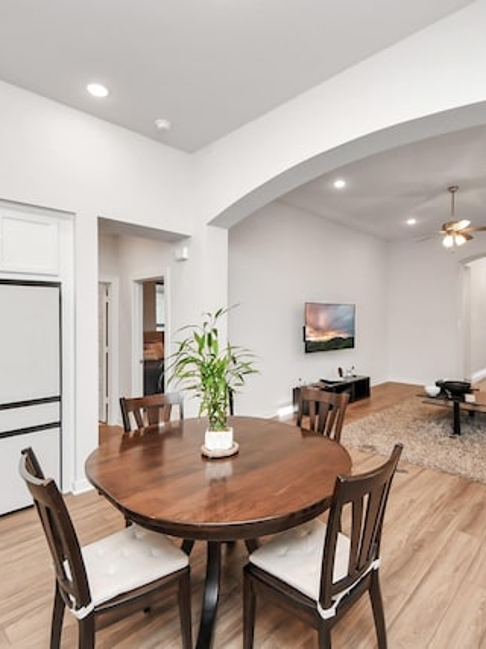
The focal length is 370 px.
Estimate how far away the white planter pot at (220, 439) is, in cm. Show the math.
Opposite edges: (204, 440), (234, 440)
Actual span ≈ 15.0 cm
Apparent span = 234 - 204 = 30 px
Depth = focal length × actual span / apparent span = 370 × 15.0 / 30 = 185.0 cm
